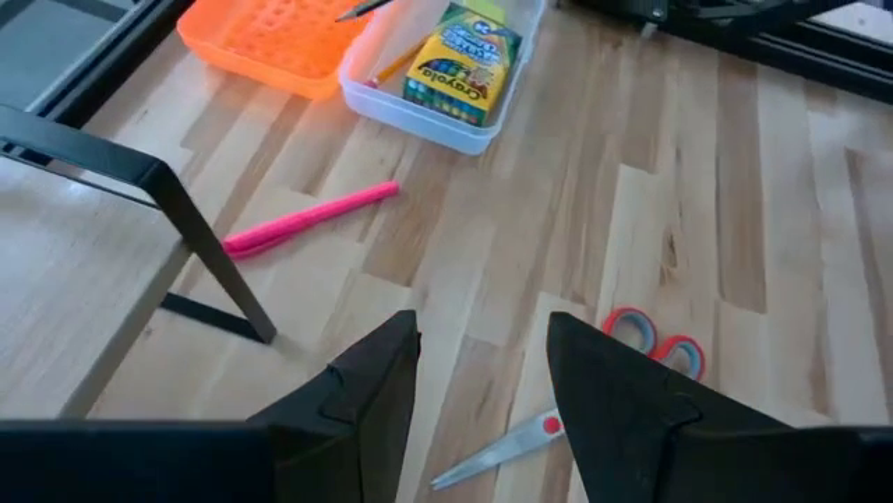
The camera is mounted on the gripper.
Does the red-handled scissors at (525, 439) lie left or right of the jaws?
Right!
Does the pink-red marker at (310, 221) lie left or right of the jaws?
Left!
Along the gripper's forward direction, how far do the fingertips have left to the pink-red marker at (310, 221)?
Something like 221 millimeters.
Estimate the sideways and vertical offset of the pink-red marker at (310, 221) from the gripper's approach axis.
Aligning the claw with the pink-red marker at (310, 221) in the gripper's frame takes 112 millimeters to the left and 33 millimeters down.
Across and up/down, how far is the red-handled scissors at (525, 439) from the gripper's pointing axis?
You'd move 37 millimeters to the right and 149 millimeters down.
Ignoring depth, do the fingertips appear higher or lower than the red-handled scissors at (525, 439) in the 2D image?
In the 2D image, the fingertips appear higher than the red-handled scissors at (525, 439).
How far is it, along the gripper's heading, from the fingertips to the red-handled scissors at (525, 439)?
130 millimeters more.
